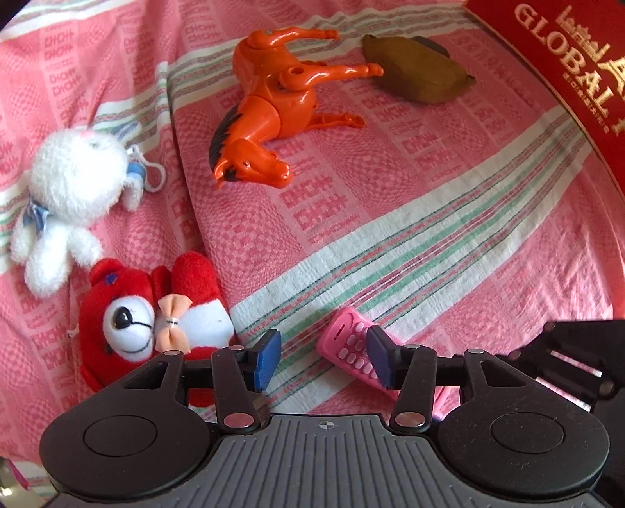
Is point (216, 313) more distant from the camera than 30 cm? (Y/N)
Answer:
N.
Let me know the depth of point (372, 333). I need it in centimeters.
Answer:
14 cm.
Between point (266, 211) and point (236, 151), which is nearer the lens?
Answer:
Point (236, 151).
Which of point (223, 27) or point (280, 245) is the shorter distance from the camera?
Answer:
Point (280, 245).
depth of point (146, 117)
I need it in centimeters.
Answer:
21 cm.
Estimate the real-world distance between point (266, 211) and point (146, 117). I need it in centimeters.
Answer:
16 cm.
